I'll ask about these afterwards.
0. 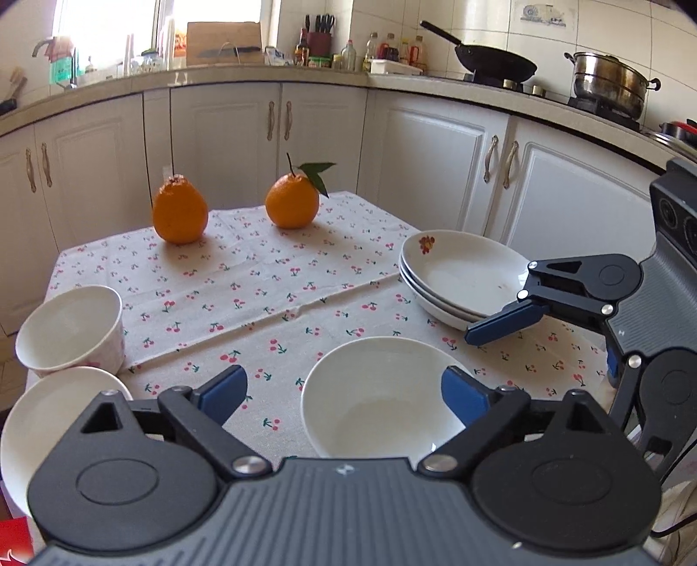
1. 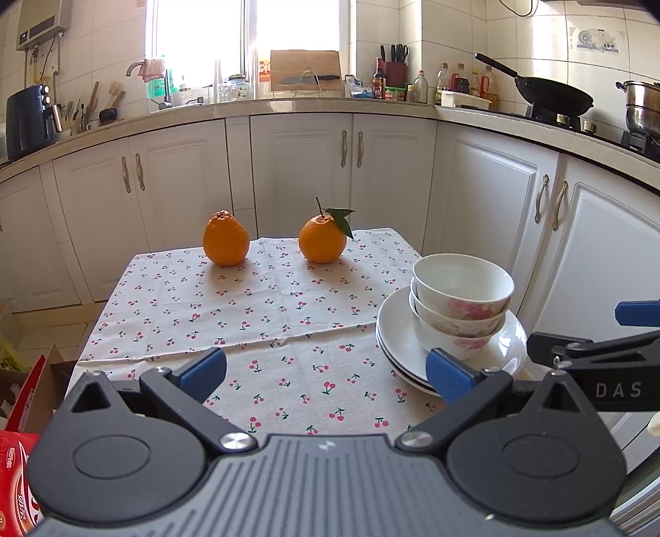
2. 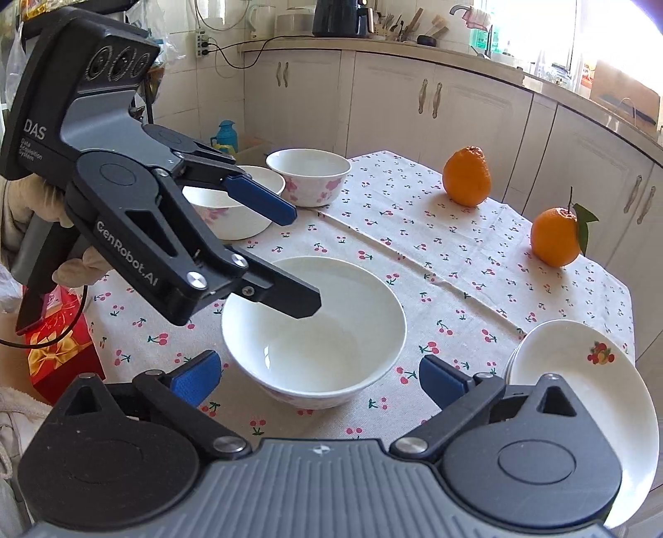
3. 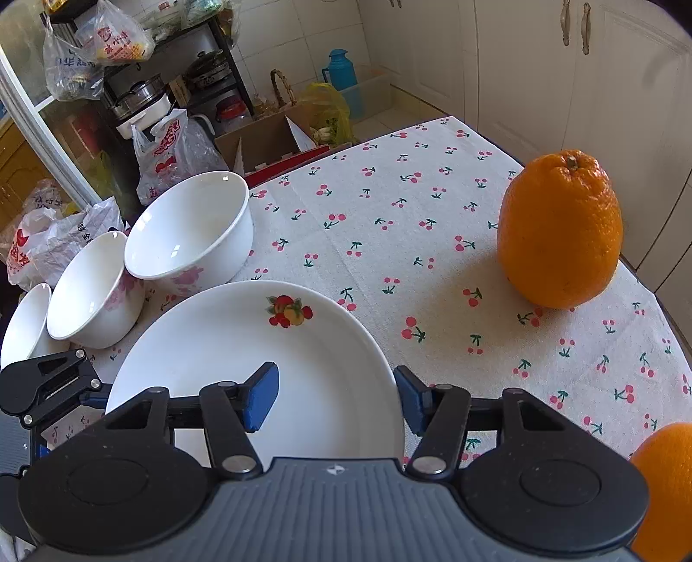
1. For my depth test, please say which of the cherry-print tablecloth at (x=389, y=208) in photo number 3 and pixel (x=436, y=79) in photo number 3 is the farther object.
Pixel (x=436, y=79) in photo number 3
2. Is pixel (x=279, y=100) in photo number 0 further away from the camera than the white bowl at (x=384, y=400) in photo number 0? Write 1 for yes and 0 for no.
1
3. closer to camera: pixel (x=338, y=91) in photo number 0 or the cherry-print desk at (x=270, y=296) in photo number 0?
The cherry-print desk at (x=270, y=296) in photo number 0
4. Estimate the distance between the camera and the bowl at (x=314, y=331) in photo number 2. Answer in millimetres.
200 millimeters
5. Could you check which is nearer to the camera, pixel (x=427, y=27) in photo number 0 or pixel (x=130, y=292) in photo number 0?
Pixel (x=130, y=292) in photo number 0
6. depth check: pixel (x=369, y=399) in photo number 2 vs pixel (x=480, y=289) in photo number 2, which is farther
Pixel (x=480, y=289) in photo number 2
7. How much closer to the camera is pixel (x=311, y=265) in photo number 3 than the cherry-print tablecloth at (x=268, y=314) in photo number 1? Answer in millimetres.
182 millimeters
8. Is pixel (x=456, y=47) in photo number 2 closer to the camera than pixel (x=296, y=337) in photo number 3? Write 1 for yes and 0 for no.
0
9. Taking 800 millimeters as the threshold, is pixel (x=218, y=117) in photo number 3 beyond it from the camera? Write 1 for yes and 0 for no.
1
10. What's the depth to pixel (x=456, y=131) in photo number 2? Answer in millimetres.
951 millimeters
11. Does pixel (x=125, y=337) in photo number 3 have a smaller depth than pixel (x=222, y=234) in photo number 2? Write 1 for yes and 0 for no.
1
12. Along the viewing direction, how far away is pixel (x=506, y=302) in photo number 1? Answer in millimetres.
258 millimeters
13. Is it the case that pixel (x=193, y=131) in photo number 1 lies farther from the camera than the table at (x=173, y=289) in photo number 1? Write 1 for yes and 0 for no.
1
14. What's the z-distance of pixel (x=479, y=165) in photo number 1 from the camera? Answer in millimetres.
936 millimeters
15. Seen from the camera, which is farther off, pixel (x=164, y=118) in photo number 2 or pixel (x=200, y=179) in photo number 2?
Pixel (x=164, y=118) in photo number 2
